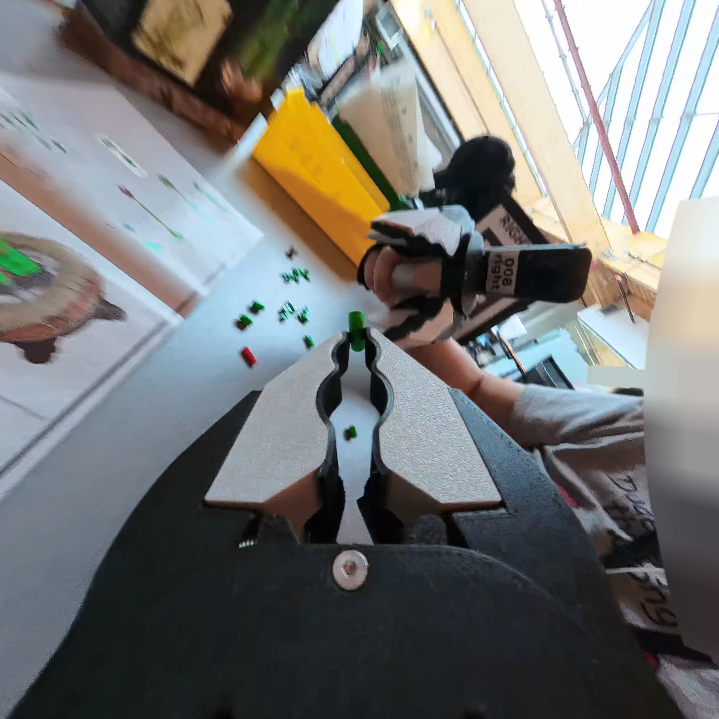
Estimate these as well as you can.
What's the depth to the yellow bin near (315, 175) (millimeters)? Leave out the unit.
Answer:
488
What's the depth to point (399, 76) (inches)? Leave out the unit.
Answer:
26.5
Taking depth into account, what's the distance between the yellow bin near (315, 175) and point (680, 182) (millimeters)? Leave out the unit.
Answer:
7465
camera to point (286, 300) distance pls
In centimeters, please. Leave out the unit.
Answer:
33.2
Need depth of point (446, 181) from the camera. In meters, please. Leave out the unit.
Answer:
0.986
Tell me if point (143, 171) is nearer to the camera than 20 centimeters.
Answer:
No.
